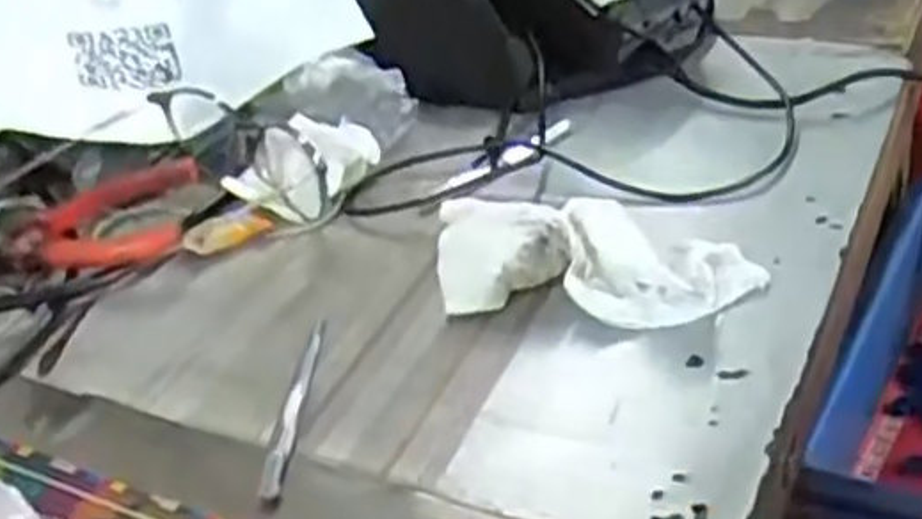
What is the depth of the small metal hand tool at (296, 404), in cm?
41.5
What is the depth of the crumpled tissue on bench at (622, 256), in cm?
46.2
